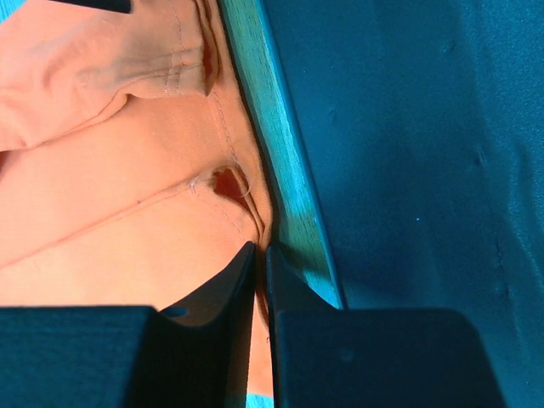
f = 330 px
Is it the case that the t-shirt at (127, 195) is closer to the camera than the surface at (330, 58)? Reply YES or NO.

NO

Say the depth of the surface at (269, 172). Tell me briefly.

14.6cm, roughly.

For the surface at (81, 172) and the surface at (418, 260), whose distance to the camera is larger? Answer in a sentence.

The farther one is the surface at (81, 172).

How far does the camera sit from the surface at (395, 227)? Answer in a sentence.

I'd estimate 12.5cm.

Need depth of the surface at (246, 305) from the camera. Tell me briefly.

Roughly 12.6cm from the viewpoint.

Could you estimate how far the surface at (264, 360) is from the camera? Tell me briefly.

Somewhere near 17.0cm.

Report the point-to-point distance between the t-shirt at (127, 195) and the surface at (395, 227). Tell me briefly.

15.0cm or so.

